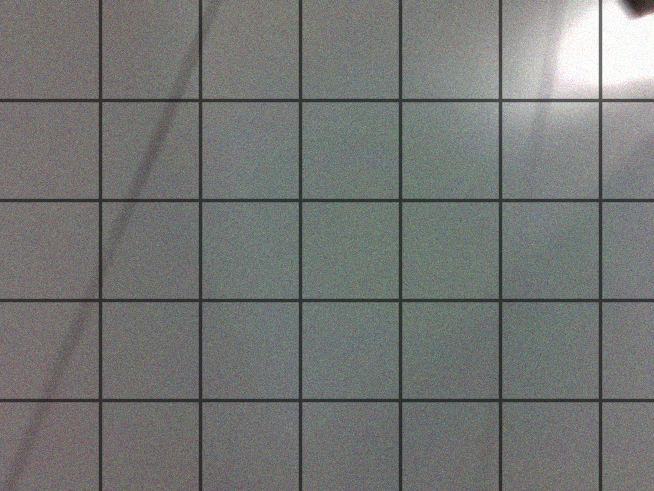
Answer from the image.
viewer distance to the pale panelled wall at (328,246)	519 mm.
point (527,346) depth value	660 mm.
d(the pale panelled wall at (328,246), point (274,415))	145 mm.
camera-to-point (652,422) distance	810 mm.
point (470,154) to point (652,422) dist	446 mm.
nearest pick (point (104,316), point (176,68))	Point (104,316).
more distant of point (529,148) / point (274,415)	Point (529,148).
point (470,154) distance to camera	661 mm.
